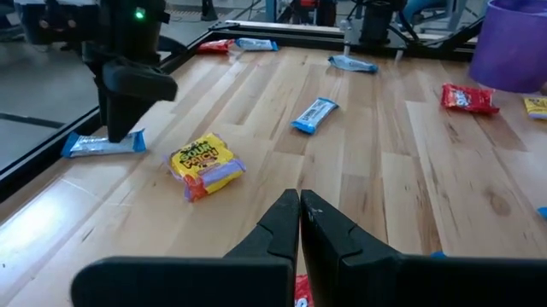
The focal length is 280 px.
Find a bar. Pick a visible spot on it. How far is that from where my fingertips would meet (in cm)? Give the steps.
Where the fingertips would meet: pixel (300, 204), depth ≈ 11.0 cm
Bar: pixel (103, 145), depth ≈ 32.2 cm
Forward = object depth − fingertip depth = 32.2 − 11.0 = 21.2 cm
Right of the fingertips ≈ -21.1 cm
Down from the fingertips ≈ -3.1 cm
Straight-line distance = √(forward² + right² + down²) = √(21.2² + (-21.1)² + (-3.1)²) = 30.1 cm
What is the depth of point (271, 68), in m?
0.525
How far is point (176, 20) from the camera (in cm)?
396.4
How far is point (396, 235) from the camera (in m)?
0.240
